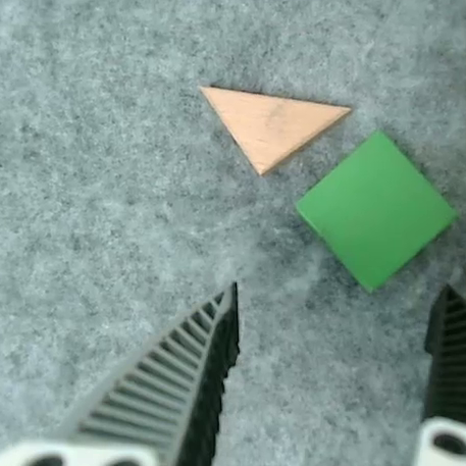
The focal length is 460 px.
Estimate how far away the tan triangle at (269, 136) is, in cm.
14.9
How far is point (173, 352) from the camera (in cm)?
9.7
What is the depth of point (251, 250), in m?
0.154
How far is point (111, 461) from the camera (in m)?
0.072
